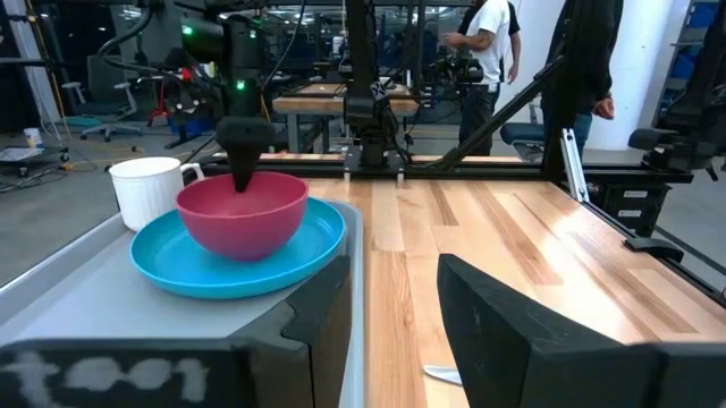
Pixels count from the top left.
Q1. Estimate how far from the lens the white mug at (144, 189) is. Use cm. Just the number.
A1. 51.0

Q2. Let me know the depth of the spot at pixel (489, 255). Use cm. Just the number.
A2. 50.9

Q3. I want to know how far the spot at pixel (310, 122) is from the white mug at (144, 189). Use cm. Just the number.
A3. 204.1

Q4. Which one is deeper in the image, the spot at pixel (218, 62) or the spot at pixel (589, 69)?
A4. spot at pixel (589, 69)

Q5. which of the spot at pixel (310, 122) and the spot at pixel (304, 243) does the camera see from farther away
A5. spot at pixel (310, 122)

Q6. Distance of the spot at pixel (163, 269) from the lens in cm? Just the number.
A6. 44.2

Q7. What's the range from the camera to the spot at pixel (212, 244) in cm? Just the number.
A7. 41.0

